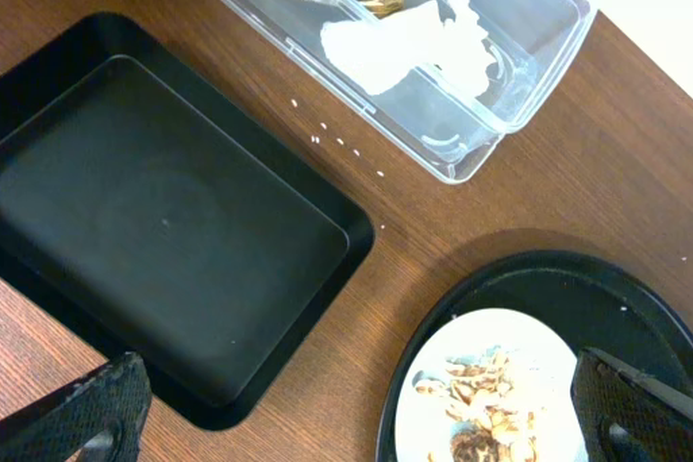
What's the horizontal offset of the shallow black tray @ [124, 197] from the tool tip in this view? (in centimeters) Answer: Left: 18.0 centimeters
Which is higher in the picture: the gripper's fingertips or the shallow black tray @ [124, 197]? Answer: The shallow black tray @ [124, 197]
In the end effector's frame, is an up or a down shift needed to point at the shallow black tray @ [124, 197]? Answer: Down
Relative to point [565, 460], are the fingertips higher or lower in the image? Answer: Higher
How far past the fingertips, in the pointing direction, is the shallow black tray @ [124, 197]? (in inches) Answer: 9.1 inches
